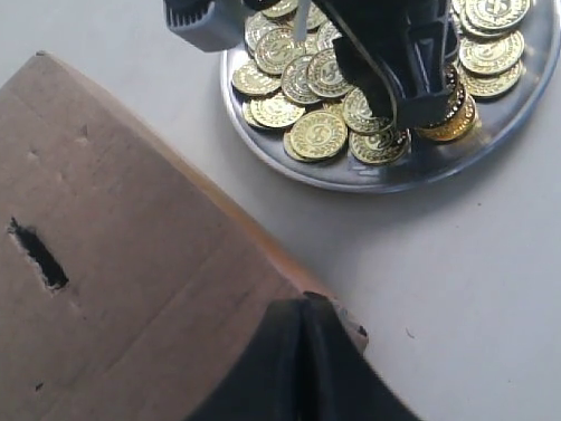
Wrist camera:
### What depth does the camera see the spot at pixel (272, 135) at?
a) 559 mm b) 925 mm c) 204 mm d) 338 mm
d

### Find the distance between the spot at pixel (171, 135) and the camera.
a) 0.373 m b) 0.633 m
a

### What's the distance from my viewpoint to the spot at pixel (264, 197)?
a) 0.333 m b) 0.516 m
a

